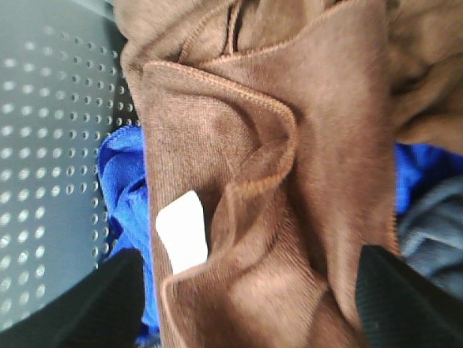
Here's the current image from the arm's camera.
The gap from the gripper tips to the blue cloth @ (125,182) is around 13.4 centimeters.
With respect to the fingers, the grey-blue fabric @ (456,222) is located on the right.
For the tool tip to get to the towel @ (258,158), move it 0.6 centimeters right, 1.2 centimeters up and 7.7 centimeters forward.
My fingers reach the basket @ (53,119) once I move 10.1 centimeters left, 2.6 centimeters up and 10.2 centimeters forward.
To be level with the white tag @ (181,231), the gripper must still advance 6.0 centimeters.
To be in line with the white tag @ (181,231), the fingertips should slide 3.1 centimeters left.
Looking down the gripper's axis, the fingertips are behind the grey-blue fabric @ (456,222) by 6.8 centimeters.
